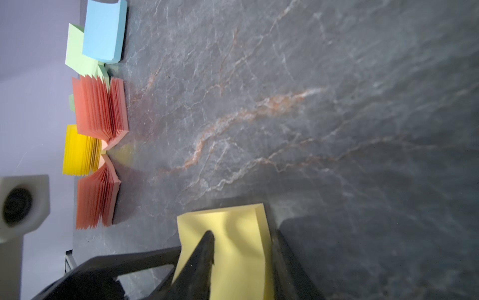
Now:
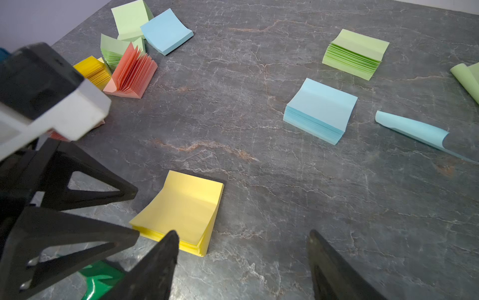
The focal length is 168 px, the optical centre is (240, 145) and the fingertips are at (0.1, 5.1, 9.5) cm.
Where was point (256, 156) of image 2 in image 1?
[309, 83]
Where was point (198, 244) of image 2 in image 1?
out of view
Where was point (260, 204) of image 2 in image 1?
[393, 194]
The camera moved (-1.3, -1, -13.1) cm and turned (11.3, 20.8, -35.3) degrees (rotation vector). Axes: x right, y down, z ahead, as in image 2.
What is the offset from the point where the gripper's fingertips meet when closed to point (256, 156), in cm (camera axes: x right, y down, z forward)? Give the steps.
Match in image 1: (309, 83)
Lens distortion: small
Corrected for the turn = (309, 83) rotated by (-11.3, -20.8, 35.3) degrees = (257, 148)
Parallax in y = 148 − 156 = -8 px, too small to triangulate
Depth ≈ 23.1 cm
Right of the camera = (x − centre x) × depth ÷ focal length = (256 − 240) × 23.1 ÷ 168 = 2.2 cm
Down from the camera = (y − centre y) × depth ÷ focal length = (156 − 145) × 23.1 ÷ 168 = 1.5 cm
Offset = (right, down, depth) − fingertips = (2.2, 1.5, 23.1) − (0.1, 5.1, 9.5) = (2.1, -3.6, 13.6) cm
Between the fingers? no
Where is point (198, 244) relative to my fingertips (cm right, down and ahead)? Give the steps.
Match in image 1: out of view, so can't triangulate
Depth ≈ 16.4 cm
Right of the camera ≈ -4.1 cm
Down from the camera ≈ 9.0 cm
Offset = (right, down, depth) − fingertips = (-4.1, 9.0, 16.4) − (0.1, 5.1, 9.5) = (-4.2, 3.9, 6.9) cm
Between the fingers? no
